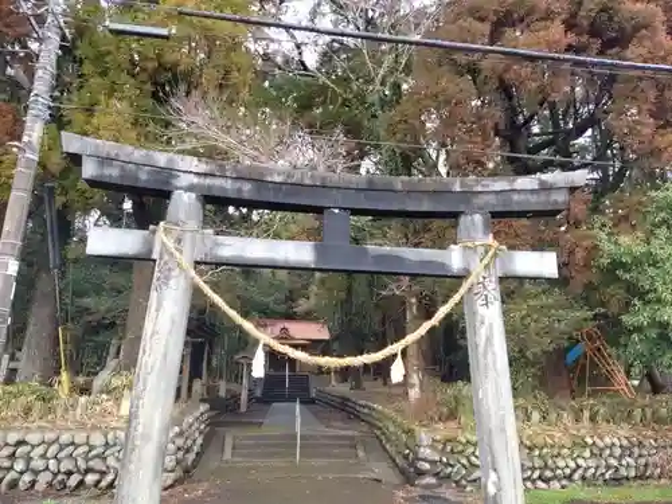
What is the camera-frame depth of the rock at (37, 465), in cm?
973.4
